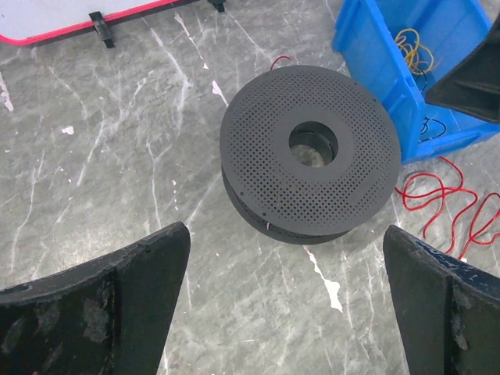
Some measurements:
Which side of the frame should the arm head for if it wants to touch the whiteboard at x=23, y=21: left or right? left
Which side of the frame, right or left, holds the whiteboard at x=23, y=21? left
